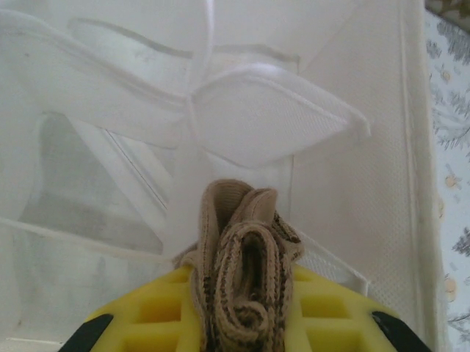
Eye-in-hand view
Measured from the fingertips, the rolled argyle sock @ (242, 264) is 1.6 cm away.
